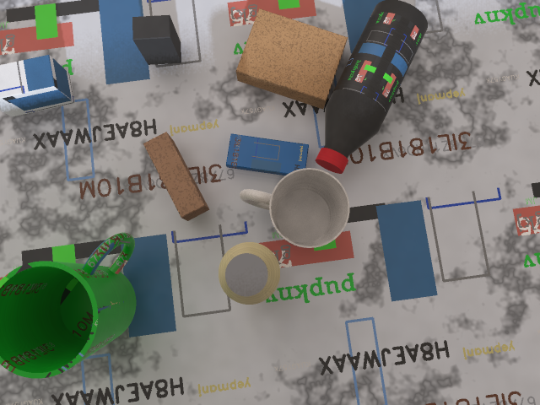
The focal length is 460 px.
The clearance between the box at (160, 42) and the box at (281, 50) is 64 mm.
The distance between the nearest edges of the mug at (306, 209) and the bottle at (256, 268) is 16 mm.
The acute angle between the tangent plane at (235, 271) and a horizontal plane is 0 degrees.
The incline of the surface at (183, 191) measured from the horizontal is 0 degrees.
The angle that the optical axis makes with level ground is 83 degrees.
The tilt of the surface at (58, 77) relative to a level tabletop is 90 degrees.
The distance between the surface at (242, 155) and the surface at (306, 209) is 87 mm.
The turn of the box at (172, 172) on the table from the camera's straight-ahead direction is 29 degrees.
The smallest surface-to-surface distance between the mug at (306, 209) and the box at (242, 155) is 10 mm.
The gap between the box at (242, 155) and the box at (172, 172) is 36 mm.
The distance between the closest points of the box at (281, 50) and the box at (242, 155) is 45 mm.
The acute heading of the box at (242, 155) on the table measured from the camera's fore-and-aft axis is 83 degrees.
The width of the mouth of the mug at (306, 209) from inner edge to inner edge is 67 mm.
